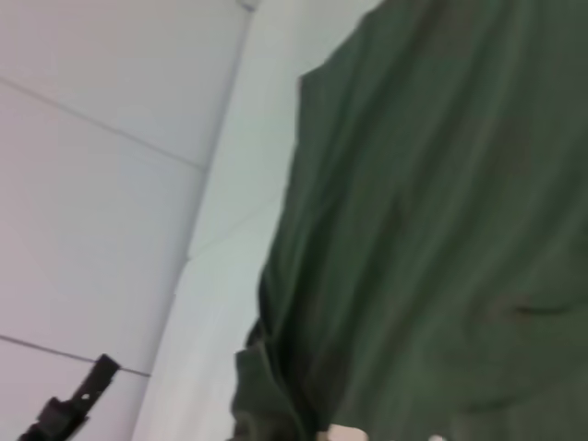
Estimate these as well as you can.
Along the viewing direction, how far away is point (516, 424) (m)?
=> Looks like 0.271 m.
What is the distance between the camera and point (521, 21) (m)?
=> Roughly 0.390 m from the viewpoint.
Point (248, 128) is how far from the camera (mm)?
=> Somewhere near 932 mm.
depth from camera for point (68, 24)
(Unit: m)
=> Point (68, 24) sits about 1.040 m away.
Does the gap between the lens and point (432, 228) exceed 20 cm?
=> yes
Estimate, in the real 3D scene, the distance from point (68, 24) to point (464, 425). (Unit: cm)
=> I get 101.0 cm.
